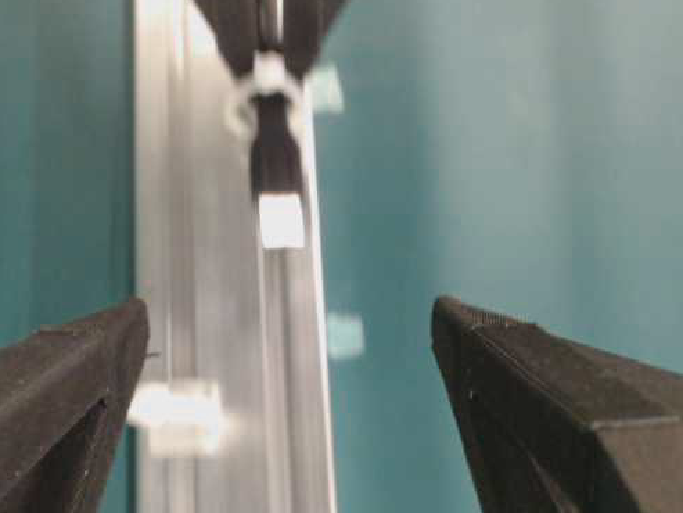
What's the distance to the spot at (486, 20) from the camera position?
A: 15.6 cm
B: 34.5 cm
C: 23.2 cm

B

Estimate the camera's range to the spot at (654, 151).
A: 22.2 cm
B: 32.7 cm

B

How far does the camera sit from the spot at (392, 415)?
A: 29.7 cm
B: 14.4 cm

A

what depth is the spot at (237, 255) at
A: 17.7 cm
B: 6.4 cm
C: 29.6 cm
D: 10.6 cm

C

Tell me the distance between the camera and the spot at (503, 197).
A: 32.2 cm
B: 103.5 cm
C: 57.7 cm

A

